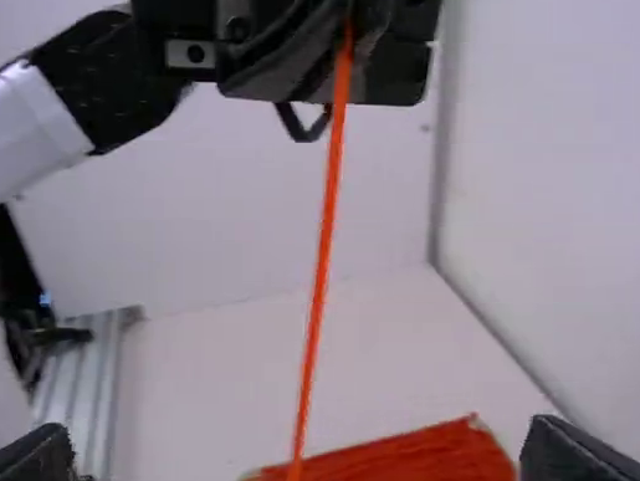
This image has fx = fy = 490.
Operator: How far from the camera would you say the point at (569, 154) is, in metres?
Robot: The camera is 0.675 metres from the point at (569, 154).
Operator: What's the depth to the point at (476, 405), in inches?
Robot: Estimated at 29.4 inches.
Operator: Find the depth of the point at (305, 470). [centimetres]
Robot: Roughly 65.5 centimetres.
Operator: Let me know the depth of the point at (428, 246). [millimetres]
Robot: It's about 1082 millimetres away.
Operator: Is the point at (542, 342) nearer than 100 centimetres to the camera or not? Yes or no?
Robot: Yes.
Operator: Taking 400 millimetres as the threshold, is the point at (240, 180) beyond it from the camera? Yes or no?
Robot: Yes.
